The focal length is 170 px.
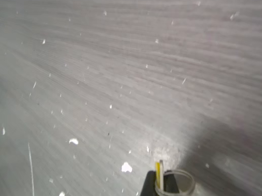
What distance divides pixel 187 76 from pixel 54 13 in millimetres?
197

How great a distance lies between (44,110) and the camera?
240mm

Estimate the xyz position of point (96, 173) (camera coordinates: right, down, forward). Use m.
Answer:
(-0.030, 0.065, 0.172)

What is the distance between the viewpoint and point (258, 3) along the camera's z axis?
8.0 cm

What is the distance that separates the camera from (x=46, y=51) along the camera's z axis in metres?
0.239

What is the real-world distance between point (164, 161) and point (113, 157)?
0.167 feet

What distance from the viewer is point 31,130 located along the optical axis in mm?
261

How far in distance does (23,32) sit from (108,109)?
0.717 ft

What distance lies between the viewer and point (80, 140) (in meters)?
0.189

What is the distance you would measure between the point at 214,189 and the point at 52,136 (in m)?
0.188

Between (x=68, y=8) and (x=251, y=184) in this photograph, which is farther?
(x=68, y=8)

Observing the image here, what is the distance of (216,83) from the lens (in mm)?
97

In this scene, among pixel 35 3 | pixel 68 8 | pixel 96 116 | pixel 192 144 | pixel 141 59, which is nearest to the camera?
pixel 192 144

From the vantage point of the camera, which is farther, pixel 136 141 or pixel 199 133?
pixel 136 141

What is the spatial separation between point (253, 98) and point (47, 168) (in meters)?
0.233

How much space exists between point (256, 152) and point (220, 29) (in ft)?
0.226

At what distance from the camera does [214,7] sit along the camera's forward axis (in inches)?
3.80

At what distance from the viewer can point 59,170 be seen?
215 millimetres

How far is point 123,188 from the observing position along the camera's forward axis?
149mm

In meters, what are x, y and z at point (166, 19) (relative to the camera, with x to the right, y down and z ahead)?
(0.026, -0.055, 0.120)

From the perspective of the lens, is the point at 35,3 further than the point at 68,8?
Yes

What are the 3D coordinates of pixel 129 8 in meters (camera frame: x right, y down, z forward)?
(-0.001, -0.073, 0.144)

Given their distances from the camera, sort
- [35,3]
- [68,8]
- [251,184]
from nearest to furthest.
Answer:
[251,184] < [68,8] < [35,3]
